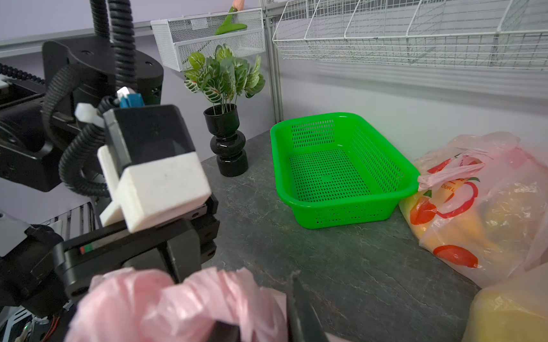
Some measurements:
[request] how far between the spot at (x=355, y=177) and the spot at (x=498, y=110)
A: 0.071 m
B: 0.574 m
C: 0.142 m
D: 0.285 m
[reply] D
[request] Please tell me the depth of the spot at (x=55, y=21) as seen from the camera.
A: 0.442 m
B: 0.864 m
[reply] A
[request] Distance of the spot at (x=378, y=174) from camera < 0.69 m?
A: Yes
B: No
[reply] A
